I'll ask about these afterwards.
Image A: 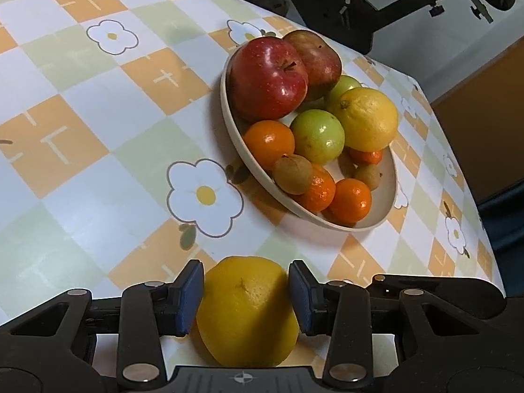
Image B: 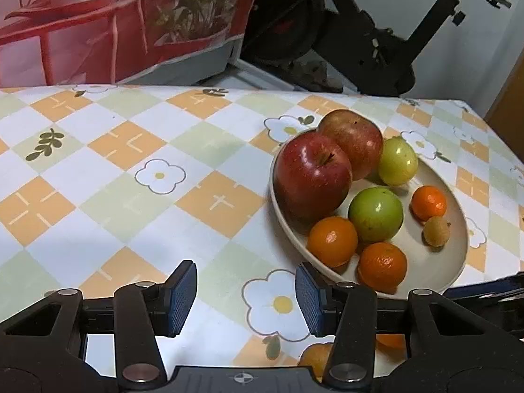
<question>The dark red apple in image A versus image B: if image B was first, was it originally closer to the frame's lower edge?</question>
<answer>yes</answer>
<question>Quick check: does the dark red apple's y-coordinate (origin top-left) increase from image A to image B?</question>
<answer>yes</answer>
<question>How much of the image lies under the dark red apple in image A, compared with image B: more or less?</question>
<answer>more</answer>
